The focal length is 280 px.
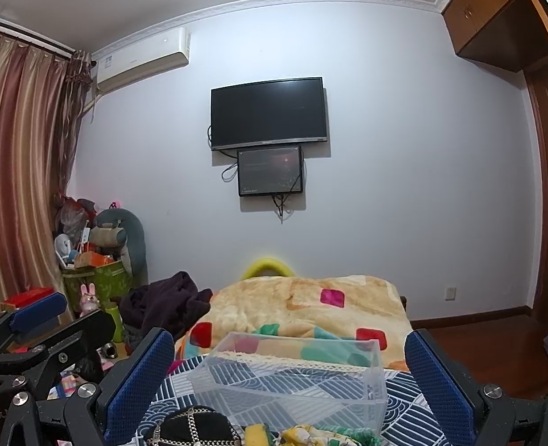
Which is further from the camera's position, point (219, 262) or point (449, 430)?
point (219, 262)

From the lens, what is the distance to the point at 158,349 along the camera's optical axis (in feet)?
0.304

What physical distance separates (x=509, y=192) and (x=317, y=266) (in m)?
1.564

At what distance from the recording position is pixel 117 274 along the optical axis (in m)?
1.609

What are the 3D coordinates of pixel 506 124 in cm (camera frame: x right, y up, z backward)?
(172.8, 82.3, -144.1)

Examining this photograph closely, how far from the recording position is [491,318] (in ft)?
5.091

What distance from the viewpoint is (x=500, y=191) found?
1492 millimetres

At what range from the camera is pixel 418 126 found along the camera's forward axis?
1.565 meters

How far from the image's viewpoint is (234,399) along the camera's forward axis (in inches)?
11.38

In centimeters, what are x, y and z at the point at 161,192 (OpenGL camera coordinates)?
(-79.5, 23.1, -184.2)

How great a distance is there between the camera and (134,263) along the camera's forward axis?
1.714 metres

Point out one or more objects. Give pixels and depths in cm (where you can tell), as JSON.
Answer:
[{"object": "clear plastic box", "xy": [296, 384]}, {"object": "black chain-trimmed pouch", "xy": [196, 444]}, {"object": "beige patchwork blanket", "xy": [309, 308], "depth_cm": 82.6}, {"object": "yellow sponge", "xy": [257, 444], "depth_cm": 21.7}, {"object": "blue patterned cloth", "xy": [403, 411], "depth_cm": 28.8}]

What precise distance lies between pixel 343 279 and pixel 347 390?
0.669 meters

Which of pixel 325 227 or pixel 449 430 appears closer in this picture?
pixel 449 430

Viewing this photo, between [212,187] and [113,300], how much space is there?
36.96 inches

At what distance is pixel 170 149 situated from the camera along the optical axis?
1.816 meters

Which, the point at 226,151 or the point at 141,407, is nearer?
the point at 141,407

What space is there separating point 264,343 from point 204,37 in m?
2.167
